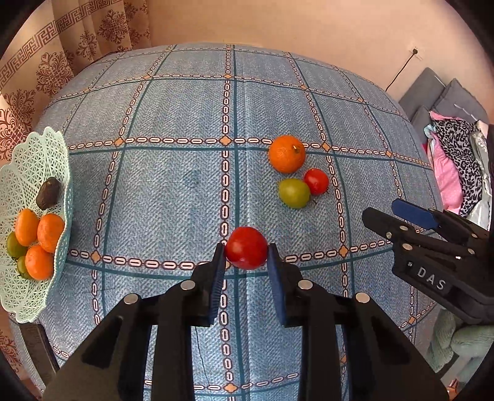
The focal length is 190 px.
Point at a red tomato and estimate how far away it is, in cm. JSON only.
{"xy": [245, 251], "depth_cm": 11.1}
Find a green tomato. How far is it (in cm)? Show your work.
Pixel: (294, 193)
Opposite edges: (294, 178), (294, 208)
Size in pixels = 208 − 178 = 30 px
Real size ≈ 2.9 cm
Depth = focal length × real size / size in pixels = 190 × 2.9 / 30 = 18.4 cm
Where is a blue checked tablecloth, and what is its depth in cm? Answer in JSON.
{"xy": [185, 191], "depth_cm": 17.7}
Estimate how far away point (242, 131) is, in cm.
20.9
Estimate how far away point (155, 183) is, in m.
0.172
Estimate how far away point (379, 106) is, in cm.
29.3
